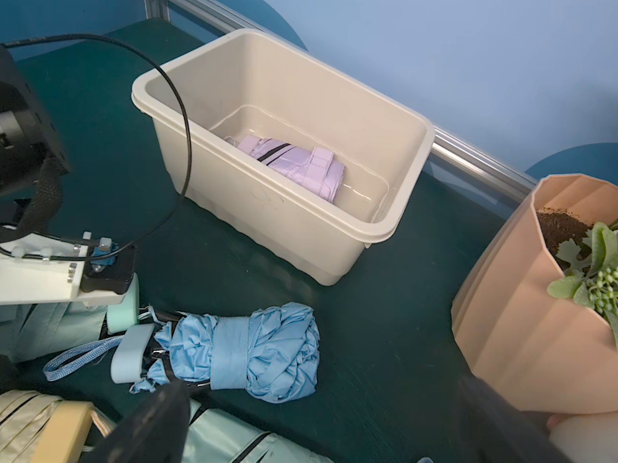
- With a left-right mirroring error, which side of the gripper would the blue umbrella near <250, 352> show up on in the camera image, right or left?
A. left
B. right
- B
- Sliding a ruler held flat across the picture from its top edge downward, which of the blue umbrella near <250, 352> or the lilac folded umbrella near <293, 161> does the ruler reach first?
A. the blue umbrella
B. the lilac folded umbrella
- B
